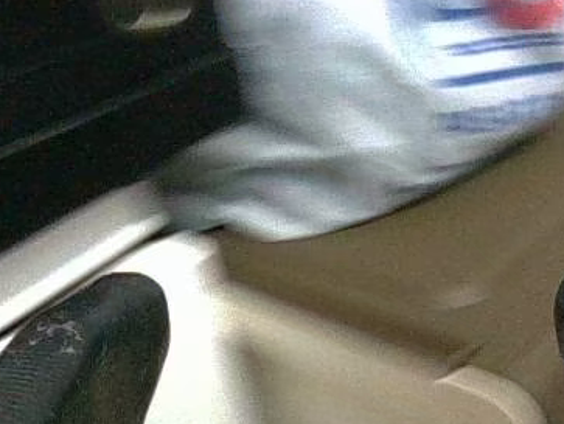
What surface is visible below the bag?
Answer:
A smooth brown or tan surface with paler raised edges is visible below the bag.
Now determine: the point at <493, 413> or the bag located at <401, 34>, which is farther from the camera?
Answer:
bag located at <401, 34>
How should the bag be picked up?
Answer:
Pinch a loose fold of the bag firmly and lift it slowly so it doesn't tear or spill.
closer to camera: the point at <28, 154> or the point at <135, 353>?
Answer:
point at <135, 353>
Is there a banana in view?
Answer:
No, there isn't one.
